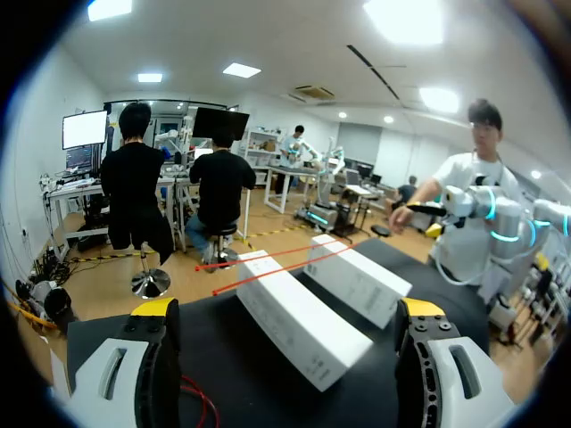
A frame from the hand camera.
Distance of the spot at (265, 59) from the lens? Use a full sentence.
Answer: In this image, the depth of the spot at (265, 59) is roughly 219.1 cm.
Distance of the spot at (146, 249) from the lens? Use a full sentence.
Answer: In this image, the depth of the spot at (146, 249) is roughly 155.3 cm.
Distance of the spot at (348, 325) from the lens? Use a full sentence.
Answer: In this image, the depth of the spot at (348, 325) is roughly 23.5 cm.
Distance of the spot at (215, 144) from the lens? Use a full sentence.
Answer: In this image, the depth of the spot at (215, 144) is roughly 142.1 cm.
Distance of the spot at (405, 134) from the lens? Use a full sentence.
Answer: In this image, the depth of the spot at (405, 134) is roughly 409.2 cm.
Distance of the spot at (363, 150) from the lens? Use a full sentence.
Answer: In this image, the depth of the spot at (363, 150) is roughly 523.7 cm.
